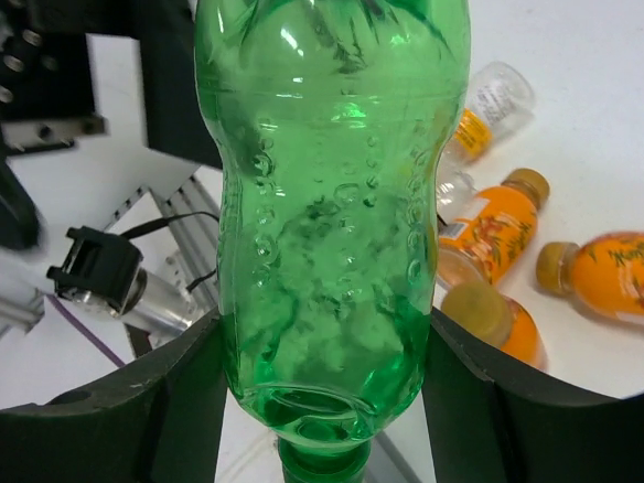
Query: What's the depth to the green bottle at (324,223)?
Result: I'd say 9.3 cm.
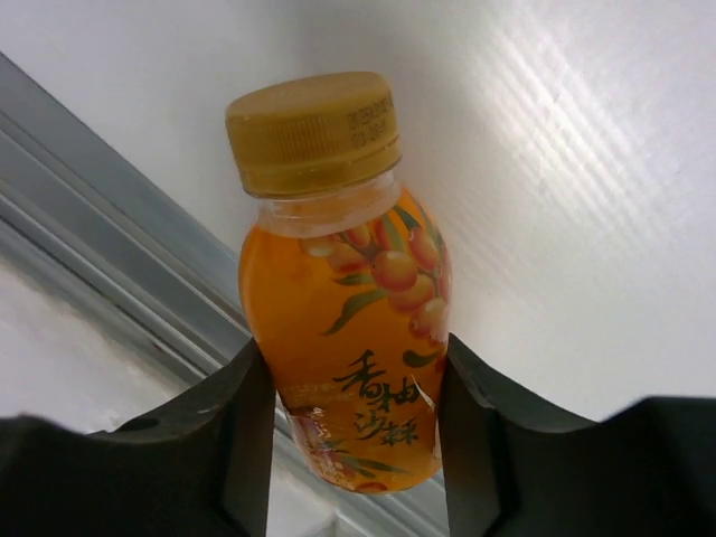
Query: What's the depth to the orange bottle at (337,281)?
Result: I'd say 10.0 cm.
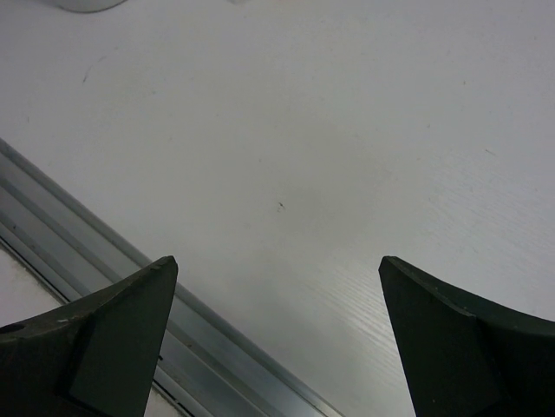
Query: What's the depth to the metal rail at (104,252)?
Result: I'd say 33.8 cm.
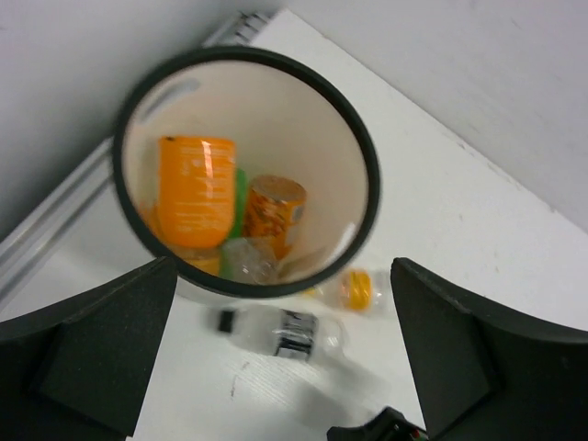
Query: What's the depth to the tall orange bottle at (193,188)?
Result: I'd say 27.4 cm.
